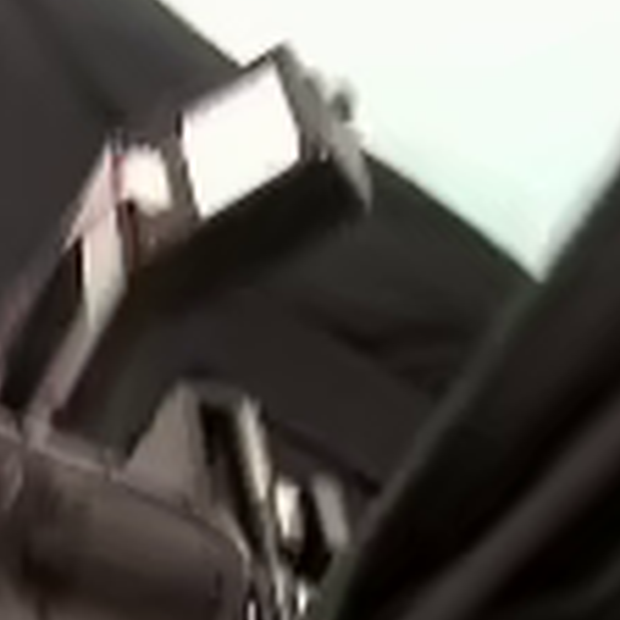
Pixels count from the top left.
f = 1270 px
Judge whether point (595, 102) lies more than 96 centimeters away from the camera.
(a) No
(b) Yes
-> a
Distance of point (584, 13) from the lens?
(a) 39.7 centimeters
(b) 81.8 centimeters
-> a
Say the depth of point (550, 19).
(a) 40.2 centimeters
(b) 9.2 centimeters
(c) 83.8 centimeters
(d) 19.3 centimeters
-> a
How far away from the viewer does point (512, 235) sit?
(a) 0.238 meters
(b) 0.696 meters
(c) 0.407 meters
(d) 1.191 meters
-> c
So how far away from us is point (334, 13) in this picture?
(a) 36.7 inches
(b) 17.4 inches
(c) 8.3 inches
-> b
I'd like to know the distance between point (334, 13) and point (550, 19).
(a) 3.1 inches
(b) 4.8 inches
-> a
